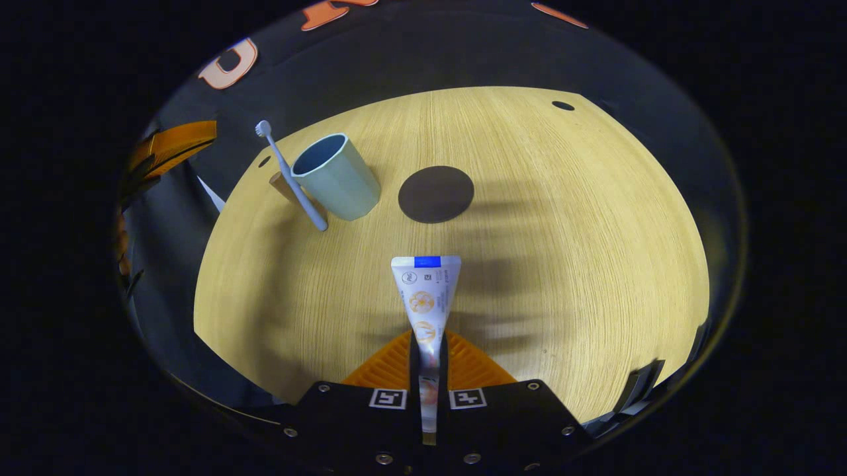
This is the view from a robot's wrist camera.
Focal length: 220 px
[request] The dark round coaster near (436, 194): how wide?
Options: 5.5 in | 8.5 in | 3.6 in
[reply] 3.6 in
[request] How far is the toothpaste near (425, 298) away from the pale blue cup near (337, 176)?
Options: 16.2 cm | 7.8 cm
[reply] 16.2 cm
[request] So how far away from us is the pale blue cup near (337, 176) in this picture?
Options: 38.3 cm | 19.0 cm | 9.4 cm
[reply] 19.0 cm
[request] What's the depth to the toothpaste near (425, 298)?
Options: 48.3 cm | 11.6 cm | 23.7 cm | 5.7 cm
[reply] 11.6 cm
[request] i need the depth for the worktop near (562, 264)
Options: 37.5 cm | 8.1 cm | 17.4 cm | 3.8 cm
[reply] 17.4 cm
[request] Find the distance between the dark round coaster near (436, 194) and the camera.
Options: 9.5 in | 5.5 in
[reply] 9.5 in
